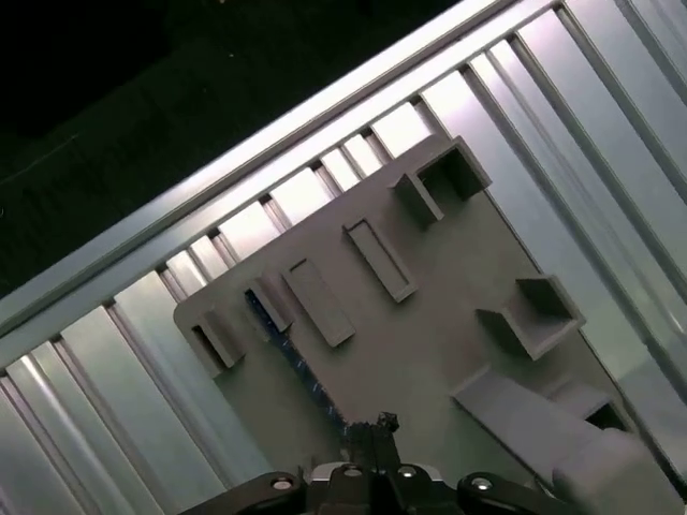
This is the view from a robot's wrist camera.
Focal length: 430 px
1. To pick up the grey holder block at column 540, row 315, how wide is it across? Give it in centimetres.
Approximately 4.9cm.
